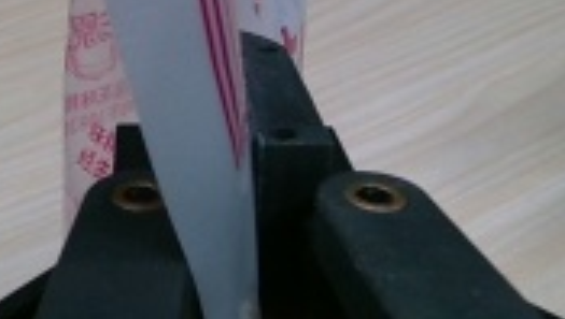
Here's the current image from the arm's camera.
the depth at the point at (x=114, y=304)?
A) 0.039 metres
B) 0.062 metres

B

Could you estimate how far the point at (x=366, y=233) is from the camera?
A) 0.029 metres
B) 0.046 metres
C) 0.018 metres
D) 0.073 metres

D

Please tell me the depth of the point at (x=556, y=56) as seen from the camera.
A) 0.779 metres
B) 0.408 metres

B

